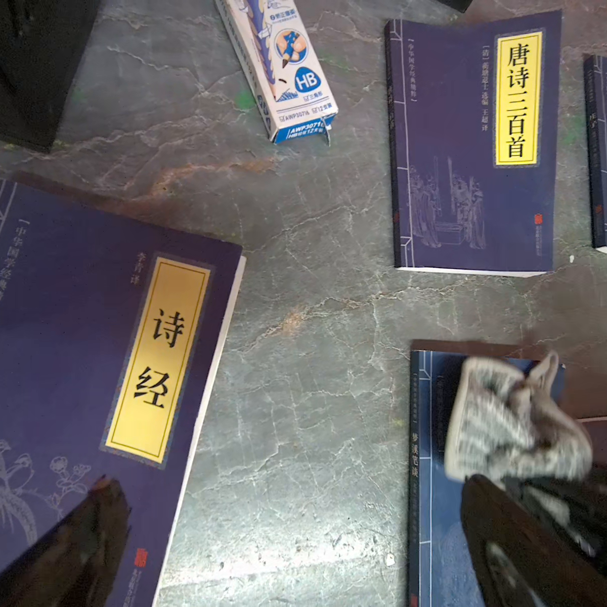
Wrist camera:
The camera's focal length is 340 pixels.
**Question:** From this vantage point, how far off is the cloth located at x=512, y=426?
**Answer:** The z-distance from the camera to the cloth located at x=512, y=426 is 224 millimetres.

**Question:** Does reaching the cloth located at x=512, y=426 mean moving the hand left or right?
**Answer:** The side of the gripper that the cloth located at x=512, y=426 is on is the right.

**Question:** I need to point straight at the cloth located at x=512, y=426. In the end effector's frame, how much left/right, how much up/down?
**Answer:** The in-plane displacement from the gripper axis to the cloth located at x=512, y=426 amounts to 143 millimetres to the right and 82 millimetres down.

